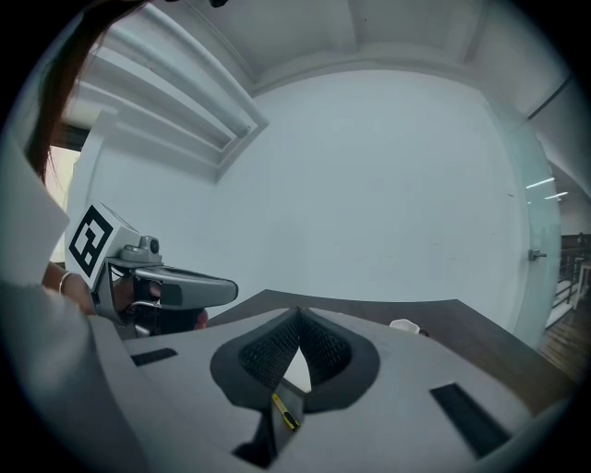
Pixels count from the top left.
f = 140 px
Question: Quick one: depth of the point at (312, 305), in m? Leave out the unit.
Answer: 0.698

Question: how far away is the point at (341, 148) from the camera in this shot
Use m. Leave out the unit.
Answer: 0.784

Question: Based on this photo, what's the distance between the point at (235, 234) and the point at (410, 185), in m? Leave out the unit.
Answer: 1.231

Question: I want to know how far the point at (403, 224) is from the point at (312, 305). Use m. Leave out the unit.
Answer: 0.659

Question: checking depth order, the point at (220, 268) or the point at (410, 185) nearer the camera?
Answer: point at (410, 185)

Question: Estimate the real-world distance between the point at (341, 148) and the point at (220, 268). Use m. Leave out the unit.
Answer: 1.309

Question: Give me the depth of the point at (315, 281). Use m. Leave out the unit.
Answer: 0.815

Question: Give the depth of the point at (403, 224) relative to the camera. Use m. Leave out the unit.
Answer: 0.654

